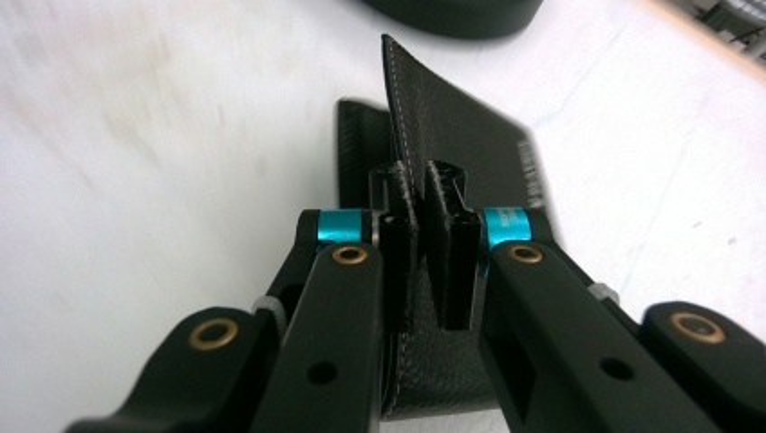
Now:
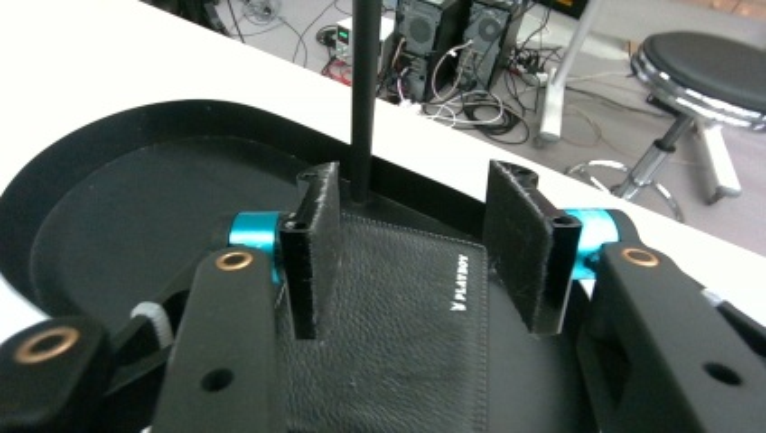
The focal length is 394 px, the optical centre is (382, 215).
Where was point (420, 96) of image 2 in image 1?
out of view
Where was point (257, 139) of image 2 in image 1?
out of view
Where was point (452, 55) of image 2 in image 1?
out of view
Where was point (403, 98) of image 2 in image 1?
out of view
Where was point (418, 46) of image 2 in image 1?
out of view
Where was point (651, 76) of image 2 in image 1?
out of view
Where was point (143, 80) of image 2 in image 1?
out of view
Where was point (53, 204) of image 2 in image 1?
out of view
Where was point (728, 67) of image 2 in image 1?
out of view
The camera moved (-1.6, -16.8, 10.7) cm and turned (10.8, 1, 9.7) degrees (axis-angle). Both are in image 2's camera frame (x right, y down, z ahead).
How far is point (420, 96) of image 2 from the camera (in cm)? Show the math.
Same point in image 1: out of view, so can't triangulate
Estimated depth ~ 146.7 cm
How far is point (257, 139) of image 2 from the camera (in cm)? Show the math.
Same point in image 1: out of view, so can't triangulate
Estimated depth ~ 26.1 cm
